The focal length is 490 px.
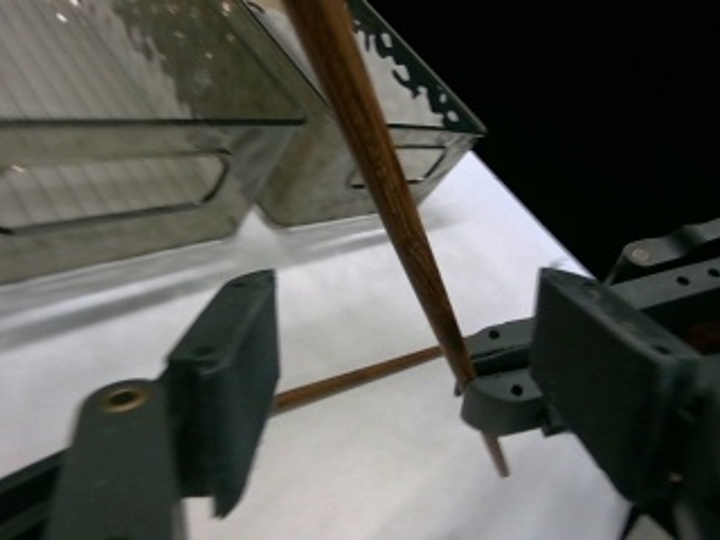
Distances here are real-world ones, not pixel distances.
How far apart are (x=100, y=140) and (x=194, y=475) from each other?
0.377ft

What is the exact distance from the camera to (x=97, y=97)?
0.260 meters

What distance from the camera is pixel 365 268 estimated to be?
29.3cm

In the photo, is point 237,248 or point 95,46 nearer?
point 237,248

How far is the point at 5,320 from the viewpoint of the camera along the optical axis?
16.7 cm

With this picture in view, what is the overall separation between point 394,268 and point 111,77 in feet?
0.654

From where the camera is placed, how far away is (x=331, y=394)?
22.0 centimetres

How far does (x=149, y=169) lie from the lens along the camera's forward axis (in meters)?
0.246

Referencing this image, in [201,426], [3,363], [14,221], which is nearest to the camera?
[201,426]

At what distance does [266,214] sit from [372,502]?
0.158m

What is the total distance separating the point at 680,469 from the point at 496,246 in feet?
1.137

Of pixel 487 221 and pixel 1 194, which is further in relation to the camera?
pixel 487 221

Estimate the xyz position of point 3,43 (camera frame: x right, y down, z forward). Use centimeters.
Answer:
(-18.2, -11.6, 24.8)

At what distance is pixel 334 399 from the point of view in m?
0.220

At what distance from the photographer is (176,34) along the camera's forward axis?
26.6 centimetres

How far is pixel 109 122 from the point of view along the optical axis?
0.143 meters

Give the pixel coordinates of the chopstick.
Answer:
(374,145)

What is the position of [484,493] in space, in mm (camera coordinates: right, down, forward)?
(60, 107, 231)
